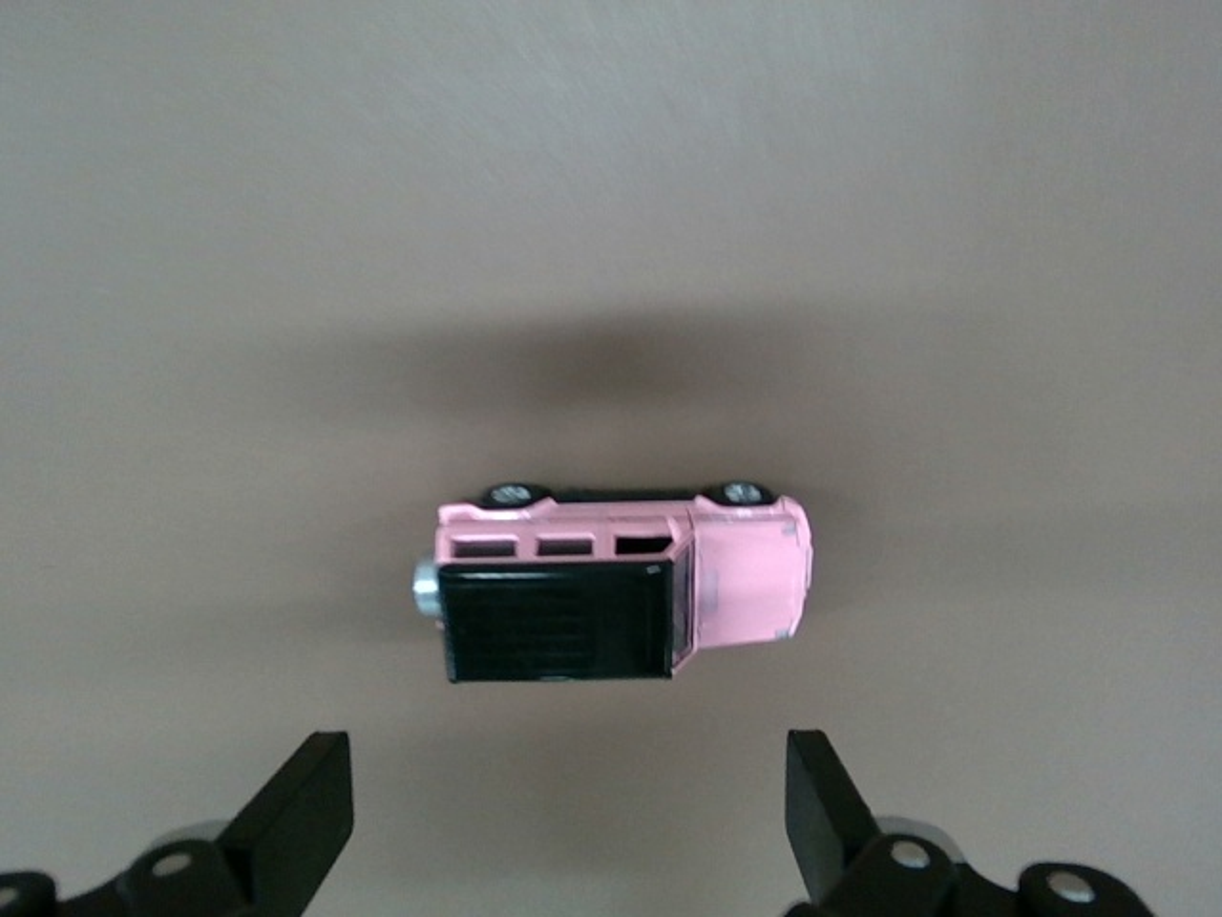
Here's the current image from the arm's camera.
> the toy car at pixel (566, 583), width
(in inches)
2.5 inches.
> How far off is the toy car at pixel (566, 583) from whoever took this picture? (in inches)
8.6 inches.
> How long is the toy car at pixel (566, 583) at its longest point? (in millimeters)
128 millimeters.
